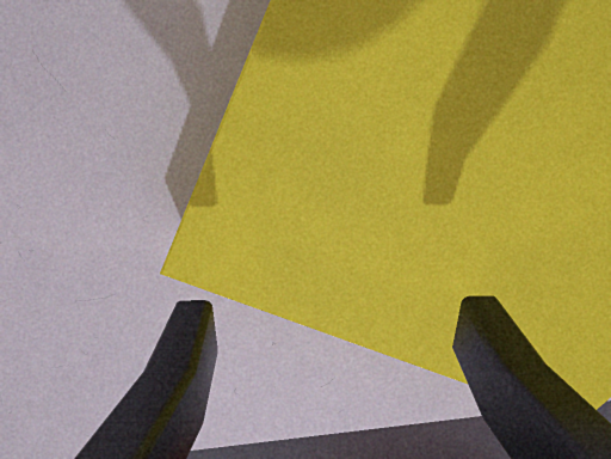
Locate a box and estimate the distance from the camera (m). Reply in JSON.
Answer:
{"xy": [417, 177], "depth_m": 0.147}

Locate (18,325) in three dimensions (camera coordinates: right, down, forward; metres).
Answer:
(-0.138, 0.046, 0.224)

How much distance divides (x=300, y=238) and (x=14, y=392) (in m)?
0.196

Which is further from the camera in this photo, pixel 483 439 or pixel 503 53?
pixel 483 439

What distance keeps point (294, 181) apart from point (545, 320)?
112mm

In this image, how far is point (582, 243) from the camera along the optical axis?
160 millimetres

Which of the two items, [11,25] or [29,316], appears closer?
[11,25]

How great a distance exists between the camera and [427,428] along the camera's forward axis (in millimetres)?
1407

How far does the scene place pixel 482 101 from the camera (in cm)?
13.5

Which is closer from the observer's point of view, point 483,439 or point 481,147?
point 481,147

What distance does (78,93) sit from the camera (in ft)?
0.556

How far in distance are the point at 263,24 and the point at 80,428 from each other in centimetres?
24.6

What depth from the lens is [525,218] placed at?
155mm

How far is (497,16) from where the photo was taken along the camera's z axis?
12.4cm

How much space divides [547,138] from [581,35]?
0.029 m

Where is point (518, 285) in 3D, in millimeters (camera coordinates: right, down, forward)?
(77, 20, 169)

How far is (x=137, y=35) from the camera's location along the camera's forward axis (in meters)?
0.160

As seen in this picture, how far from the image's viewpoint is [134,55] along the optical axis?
0.535 ft
